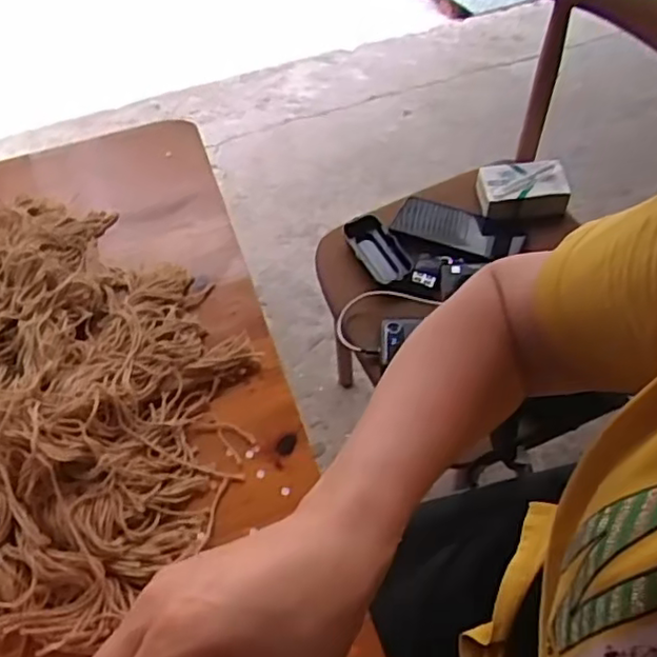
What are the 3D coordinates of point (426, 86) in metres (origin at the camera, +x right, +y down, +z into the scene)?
(0.238, -0.585, 1.664)

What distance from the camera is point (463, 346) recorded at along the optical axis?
37.0cm

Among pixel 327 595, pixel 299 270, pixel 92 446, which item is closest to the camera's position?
pixel 327 595

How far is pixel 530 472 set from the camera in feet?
2.314

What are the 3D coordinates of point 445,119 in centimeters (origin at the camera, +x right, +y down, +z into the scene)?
(28.1, -50.1, 164.7)

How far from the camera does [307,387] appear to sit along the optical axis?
1243mm

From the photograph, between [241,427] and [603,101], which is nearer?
[241,427]

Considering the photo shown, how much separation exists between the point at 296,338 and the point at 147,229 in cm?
74.8

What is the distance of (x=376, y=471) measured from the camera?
0.982 ft

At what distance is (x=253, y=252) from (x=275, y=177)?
0.232m

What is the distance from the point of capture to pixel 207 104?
5.298 feet

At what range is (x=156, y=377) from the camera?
1.506 feet

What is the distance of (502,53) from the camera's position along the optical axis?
179.9 centimetres

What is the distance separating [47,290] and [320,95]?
1.320 m

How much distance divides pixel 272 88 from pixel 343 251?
941 mm

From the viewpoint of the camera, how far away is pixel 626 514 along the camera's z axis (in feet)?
0.968

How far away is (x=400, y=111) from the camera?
5.366 ft

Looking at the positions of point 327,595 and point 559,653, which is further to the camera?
point 559,653

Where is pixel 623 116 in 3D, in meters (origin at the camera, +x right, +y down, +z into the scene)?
(0.675, -0.485, 1.571)

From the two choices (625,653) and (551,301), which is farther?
(551,301)

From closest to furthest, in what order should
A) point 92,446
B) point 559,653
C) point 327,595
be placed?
point 327,595, point 559,653, point 92,446

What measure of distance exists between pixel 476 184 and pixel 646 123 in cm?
86.7

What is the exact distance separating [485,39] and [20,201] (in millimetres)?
1577
